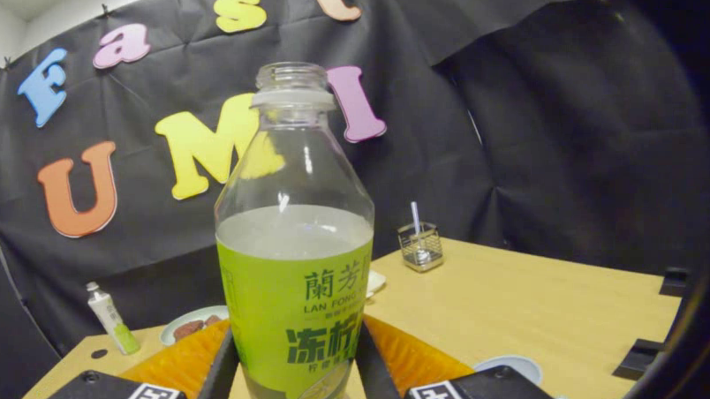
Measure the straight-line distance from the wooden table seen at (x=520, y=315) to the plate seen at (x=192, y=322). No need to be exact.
669 millimeters
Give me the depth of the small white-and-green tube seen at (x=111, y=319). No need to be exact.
378 millimeters
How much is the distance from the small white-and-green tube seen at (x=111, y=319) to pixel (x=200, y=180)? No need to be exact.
483 millimeters
